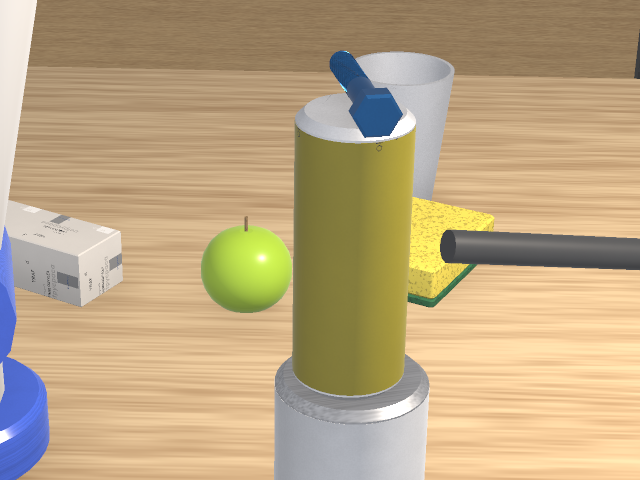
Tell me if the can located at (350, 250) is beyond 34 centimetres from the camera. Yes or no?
Yes.
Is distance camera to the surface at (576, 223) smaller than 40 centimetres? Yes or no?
No.
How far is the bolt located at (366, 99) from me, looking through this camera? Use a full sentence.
The bolt located at (366, 99) lies at roughly 59.4 centimetres from the camera.
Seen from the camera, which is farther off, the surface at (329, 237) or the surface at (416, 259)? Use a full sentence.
For the surface at (329, 237) versus the surface at (416, 259), the deeper object is the surface at (416, 259).
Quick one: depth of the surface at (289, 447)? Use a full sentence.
The range from the camera to the surface at (289, 447) is 68.2 centimetres.
